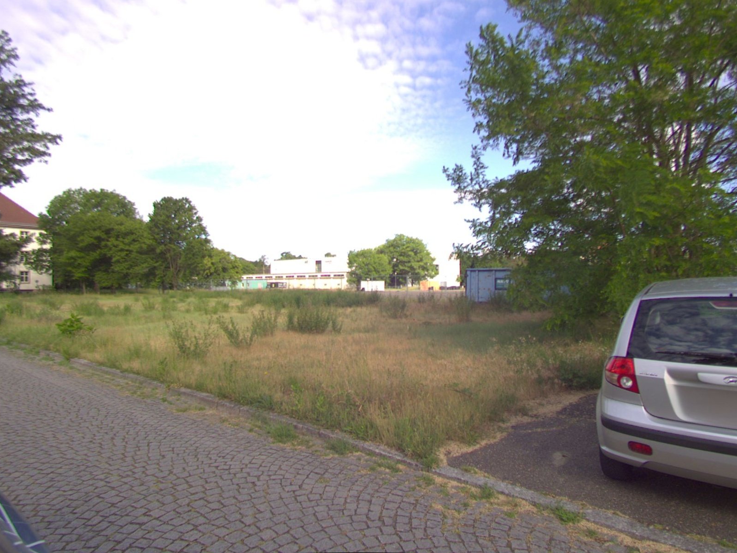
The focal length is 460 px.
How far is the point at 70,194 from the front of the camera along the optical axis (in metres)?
77.2

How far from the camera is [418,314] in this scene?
1793 centimetres

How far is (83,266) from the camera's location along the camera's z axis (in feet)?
194

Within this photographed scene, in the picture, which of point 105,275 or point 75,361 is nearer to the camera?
point 75,361

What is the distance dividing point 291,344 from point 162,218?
4581cm

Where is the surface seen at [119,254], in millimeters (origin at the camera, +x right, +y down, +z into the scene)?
(-31786, -2750, 58342)

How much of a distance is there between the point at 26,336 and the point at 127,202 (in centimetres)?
7598

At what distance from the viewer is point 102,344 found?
34.0 feet

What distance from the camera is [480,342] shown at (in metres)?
8.95

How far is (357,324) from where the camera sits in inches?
575

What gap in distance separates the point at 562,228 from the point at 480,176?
2.50 meters

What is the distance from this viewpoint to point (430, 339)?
10208 millimetres

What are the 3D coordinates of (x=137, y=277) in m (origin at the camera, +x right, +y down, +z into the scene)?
(-30.43, 0.18, 60.19)

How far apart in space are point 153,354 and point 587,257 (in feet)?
25.9

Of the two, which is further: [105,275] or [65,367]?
[105,275]

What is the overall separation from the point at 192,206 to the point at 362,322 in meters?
44.5

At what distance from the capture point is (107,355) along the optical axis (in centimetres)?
851

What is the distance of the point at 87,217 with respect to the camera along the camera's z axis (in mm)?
72573

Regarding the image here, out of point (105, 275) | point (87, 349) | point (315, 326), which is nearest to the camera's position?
point (87, 349)

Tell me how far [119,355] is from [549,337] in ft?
27.0

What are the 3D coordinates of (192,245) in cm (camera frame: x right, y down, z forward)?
(-1956, -332, 5072)

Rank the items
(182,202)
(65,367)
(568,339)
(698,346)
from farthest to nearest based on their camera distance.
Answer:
(182,202) → (65,367) → (568,339) → (698,346)

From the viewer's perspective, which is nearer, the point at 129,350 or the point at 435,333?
the point at 129,350
